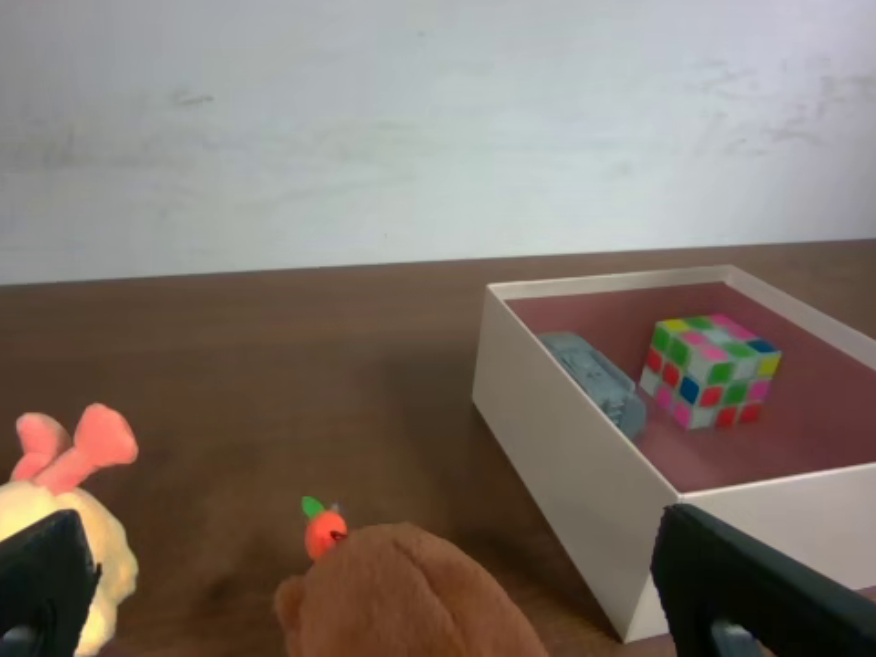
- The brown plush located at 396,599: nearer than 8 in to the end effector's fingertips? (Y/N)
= Y
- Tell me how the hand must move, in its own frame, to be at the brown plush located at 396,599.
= right 0.2 in / down 3.4 in / forward 2.4 in
